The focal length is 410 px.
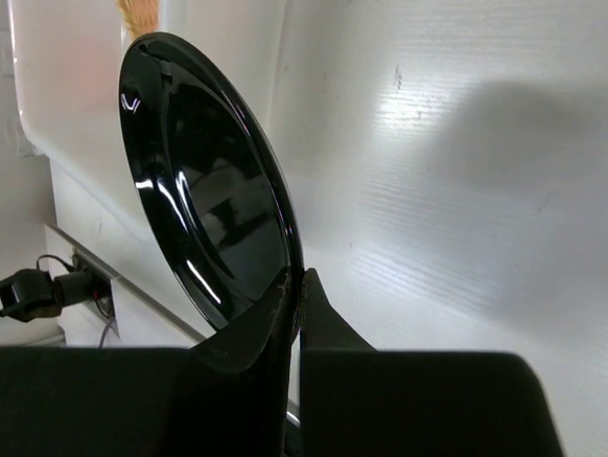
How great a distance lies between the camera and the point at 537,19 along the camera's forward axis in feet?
0.746

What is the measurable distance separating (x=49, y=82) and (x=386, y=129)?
0.477 metres

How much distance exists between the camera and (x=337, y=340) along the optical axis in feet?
0.274

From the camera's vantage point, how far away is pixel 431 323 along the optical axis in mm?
310

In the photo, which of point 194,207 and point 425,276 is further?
point 425,276

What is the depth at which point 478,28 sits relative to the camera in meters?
0.250

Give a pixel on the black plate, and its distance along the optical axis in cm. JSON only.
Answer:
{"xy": [202, 188], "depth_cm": 19.9}

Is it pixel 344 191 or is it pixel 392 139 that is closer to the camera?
pixel 392 139

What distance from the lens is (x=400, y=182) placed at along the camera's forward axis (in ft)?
1.015

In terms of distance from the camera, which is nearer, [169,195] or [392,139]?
[169,195]

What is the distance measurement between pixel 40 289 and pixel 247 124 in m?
0.763

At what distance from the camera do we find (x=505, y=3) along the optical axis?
0.780ft

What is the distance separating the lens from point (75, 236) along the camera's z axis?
2.879 feet

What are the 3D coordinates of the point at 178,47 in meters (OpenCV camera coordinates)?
(-0.046, -0.066, 0.149)

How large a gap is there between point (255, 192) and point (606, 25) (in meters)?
0.203

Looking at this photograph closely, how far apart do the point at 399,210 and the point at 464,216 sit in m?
0.051

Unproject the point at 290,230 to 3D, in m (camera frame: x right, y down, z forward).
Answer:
(-0.004, 0.001, 0.133)

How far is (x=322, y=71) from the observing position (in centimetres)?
34.3
